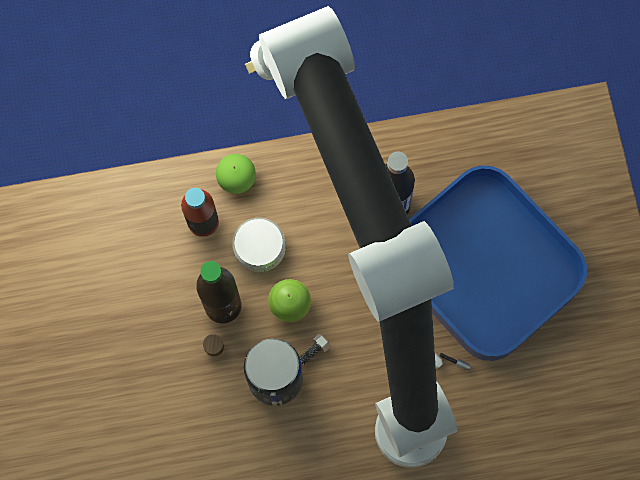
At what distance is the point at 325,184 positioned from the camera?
2.320m

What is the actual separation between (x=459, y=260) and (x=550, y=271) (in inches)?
5.82

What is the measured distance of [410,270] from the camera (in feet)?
5.110

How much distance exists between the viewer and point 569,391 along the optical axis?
2.226m

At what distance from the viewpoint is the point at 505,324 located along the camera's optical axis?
225.2 centimetres

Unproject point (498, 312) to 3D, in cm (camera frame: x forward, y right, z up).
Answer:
(225.7, 28.7, -11.6)

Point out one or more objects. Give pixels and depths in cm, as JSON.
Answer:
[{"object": "bottle", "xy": [218, 293], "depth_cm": 210.3}]

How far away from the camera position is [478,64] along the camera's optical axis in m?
3.243

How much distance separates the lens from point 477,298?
2.264 meters

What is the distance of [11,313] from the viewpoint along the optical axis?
2.269 m

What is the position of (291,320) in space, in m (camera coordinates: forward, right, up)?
(2.223, -0.045, -0.127)

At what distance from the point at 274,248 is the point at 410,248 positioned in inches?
28.10

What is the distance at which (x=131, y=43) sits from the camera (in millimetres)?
3266

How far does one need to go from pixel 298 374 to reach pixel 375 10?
1.381m

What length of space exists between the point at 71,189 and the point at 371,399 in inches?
23.77

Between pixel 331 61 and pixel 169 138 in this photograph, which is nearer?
pixel 331 61

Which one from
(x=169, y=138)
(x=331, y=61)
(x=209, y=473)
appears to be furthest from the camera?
(x=169, y=138)

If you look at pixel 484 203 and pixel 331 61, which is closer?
pixel 331 61
